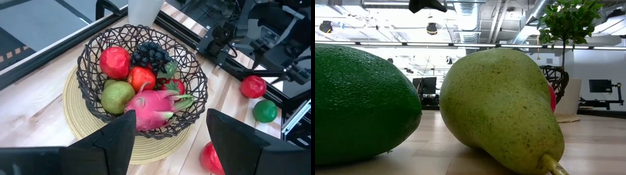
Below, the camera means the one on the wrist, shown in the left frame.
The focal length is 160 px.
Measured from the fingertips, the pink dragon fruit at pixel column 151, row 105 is 21.3 cm away.
